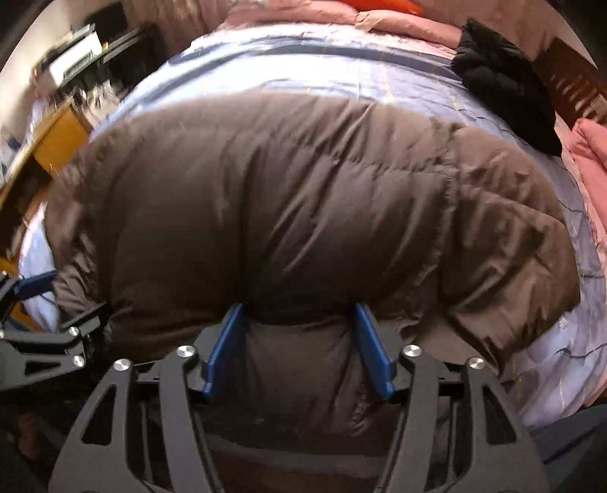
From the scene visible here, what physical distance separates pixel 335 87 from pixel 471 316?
435 millimetres

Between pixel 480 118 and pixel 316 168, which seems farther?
pixel 480 118

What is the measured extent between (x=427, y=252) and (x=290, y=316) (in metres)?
0.09

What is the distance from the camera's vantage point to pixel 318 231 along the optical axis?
11.4 centimetres

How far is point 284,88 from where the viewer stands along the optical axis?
36.6cm

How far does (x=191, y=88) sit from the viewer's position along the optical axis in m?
0.40

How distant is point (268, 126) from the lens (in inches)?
5.14

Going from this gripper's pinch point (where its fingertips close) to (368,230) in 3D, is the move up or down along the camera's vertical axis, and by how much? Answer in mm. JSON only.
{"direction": "up", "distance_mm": 46}

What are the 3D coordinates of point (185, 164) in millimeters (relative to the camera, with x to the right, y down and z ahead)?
(-68, -50, 120)

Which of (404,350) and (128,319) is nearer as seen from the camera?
(404,350)

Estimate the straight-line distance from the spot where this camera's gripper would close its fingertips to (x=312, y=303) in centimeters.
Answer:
1.2

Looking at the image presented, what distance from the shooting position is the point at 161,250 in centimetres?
11.4

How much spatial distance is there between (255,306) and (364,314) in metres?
0.06

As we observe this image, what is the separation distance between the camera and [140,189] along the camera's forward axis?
0.390ft

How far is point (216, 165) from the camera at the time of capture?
11.9cm

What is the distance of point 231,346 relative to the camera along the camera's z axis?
0.323 ft

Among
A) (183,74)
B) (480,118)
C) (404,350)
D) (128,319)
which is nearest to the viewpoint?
(404,350)

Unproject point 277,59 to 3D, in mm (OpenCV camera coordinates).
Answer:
(-59, -471, 440)

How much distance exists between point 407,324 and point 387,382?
0.193 feet

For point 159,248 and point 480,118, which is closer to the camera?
point 159,248

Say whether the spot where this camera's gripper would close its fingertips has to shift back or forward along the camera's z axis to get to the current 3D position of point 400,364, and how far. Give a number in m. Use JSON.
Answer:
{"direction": "back", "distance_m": 0.055}

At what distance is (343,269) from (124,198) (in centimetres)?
14.4

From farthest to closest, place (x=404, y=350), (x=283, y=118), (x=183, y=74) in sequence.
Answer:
(x=183, y=74) → (x=283, y=118) → (x=404, y=350)

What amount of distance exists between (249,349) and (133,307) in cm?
7.4

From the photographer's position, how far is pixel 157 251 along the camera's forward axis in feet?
0.37

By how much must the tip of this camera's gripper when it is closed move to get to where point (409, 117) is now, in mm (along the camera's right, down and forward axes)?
(88, -144, 26)

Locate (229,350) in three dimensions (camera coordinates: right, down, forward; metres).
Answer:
(-0.032, 0.046, 0.095)
